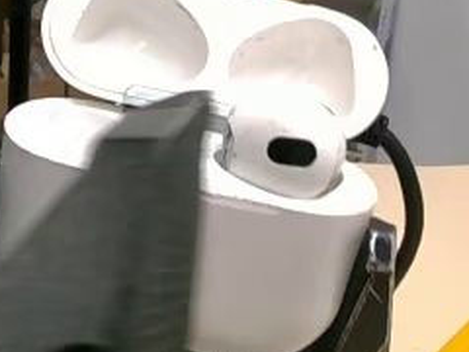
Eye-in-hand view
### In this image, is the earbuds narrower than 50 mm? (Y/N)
Y

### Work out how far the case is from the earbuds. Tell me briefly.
roughly 23 mm

